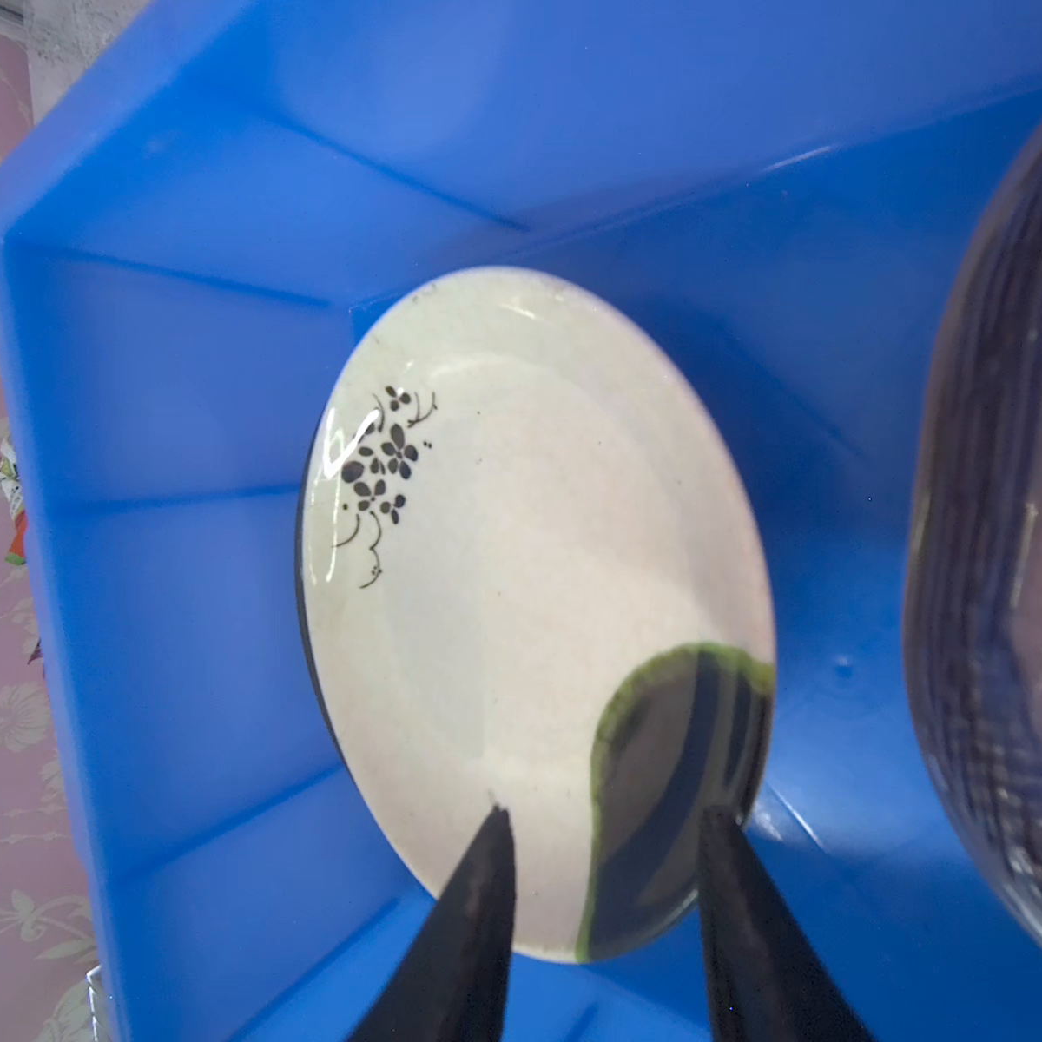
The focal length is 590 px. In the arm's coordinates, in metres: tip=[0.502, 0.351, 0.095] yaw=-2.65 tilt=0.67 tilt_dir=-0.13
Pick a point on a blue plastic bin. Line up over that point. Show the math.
Blue plastic bin: at (171, 406)
Going straight down, the gripper lands at: (686, 749)
Offset right in the picture: about -0.151 m
Offset up in the picture: about 0.072 m
Picture right, in the arm's axes = (cos(yaw), sin(yaw)) = (cos(-2.65), sin(-2.65)) = (-0.882, -0.472)
Picture up, in the arm's axes = (-sin(yaw), cos(yaw)) = (0.472, -0.882)
Move = offset right * picture right + offset up * picture up = -0.151 * (-0.882, -0.472) + 0.072 * (0.472, -0.882) = (0.167, 0.008) m
New position = tip + move = (0.502, 0.351) + (0.167, 0.008) = (0.669, 0.359) m
Distance to move = sqrt(0.167^2 + 0.008^2) = 0.167 m
Lined up before moving (within 0.02 m)? 0.167 >= 0.02, so no
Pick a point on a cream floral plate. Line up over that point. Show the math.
Cream floral plate: at (514, 587)
Going straight down, the gripper lands at: (686, 749)
Offset right in the picture: about -0.056 m
Offset up in the picture: about 0.024 m
Picture right, in the arm's axes = (cos(yaw), sin(yaw)) = (cos(-2.65), sin(-2.65)) = (-0.882, -0.472)
Picture up, in the arm's axes = (-sin(yaw), cos(yaw)) = (0.472, -0.882)
Move = offset right * picture right + offset up * picture up = -0.056 * (-0.882, -0.472) + 0.024 * (0.472, -0.882) = (0.061, 0.005) m
New position = tip + move = (0.502, 0.351) + (0.061, 0.005) = (0.563, 0.356) m
Distance to move = sqrt(0.061^2 + 0.005^2) = 0.061 m
Lined up before moving (within 0.02 m)? 0.061 >= 0.02, so no
